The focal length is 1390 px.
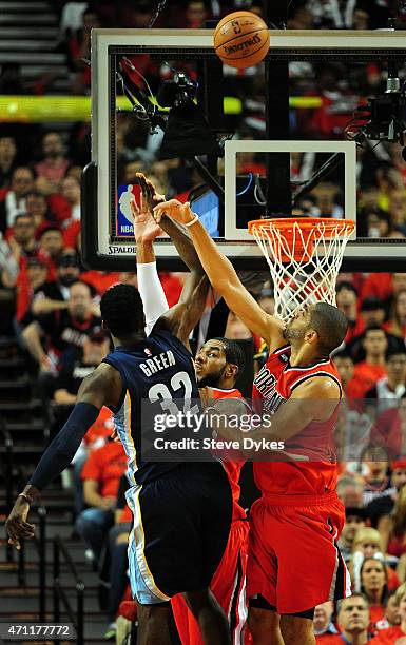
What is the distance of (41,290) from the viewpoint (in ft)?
37.8

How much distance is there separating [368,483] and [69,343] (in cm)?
277

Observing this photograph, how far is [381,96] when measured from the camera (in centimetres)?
754

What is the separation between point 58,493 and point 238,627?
4.76m

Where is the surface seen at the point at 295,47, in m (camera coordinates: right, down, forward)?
(0.46, -1.37, 6.94)

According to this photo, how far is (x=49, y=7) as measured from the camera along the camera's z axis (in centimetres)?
1672

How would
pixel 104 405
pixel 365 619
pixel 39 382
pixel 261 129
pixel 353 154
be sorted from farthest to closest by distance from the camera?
1. pixel 261 129
2. pixel 39 382
3. pixel 365 619
4. pixel 353 154
5. pixel 104 405

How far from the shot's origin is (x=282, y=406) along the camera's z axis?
6.25m

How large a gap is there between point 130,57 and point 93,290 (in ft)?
13.9

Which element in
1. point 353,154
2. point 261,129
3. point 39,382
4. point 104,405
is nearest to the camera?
point 104,405

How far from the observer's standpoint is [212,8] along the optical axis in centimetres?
1525

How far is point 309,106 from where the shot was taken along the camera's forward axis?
14.4 meters

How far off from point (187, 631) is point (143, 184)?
210 centimetres

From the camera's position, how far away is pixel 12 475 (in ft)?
33.9

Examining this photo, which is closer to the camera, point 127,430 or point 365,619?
point 127,430

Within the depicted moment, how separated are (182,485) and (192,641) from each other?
0.83 m

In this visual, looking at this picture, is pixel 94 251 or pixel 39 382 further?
pixel 39 382

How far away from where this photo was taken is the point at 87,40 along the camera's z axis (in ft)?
47.1

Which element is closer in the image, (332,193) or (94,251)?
(94,251)

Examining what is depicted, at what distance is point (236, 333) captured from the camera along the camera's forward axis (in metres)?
10.0

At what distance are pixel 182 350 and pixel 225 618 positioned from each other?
3.91 ft

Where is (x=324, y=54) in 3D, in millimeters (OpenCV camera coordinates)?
(610, -1350, 6988)

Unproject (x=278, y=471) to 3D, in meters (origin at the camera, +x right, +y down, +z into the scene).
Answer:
(0.34, 0.67, 6.28)
